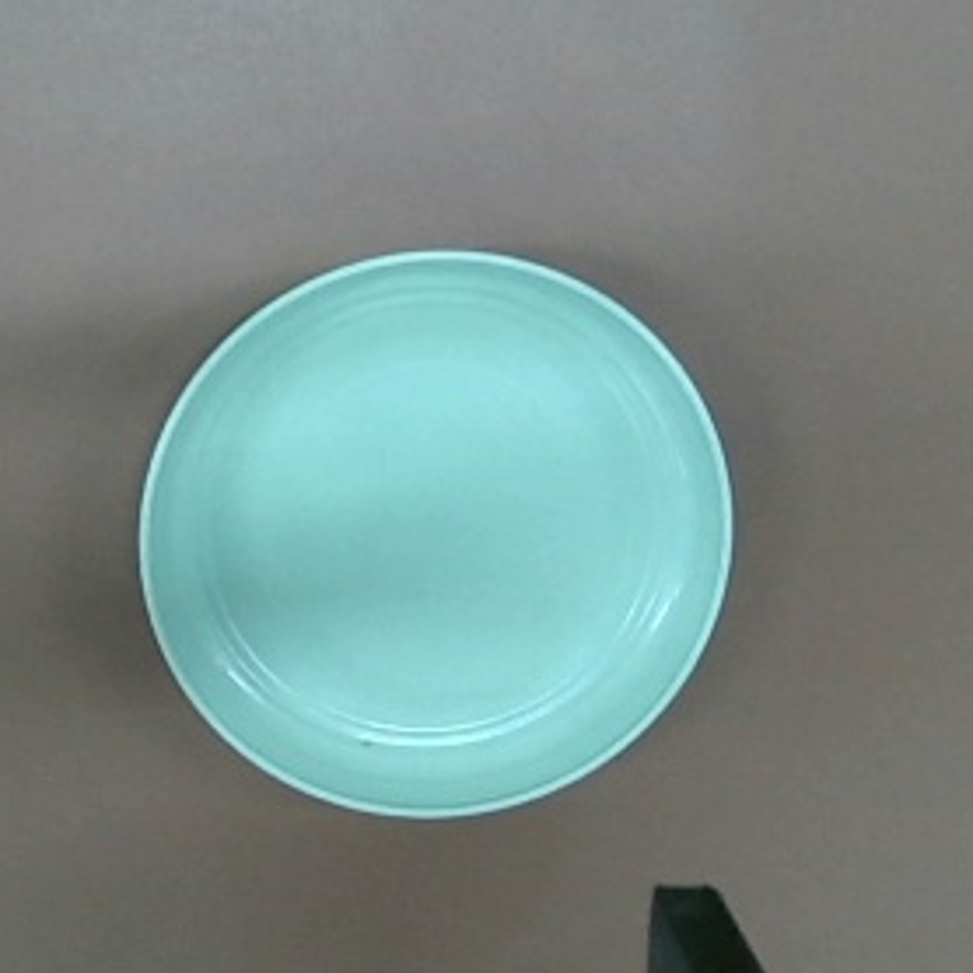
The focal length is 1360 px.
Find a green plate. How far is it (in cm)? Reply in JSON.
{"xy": [439, 530], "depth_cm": 47.2}
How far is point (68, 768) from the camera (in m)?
0.488
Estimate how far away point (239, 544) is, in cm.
46.8
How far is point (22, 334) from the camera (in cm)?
45.5
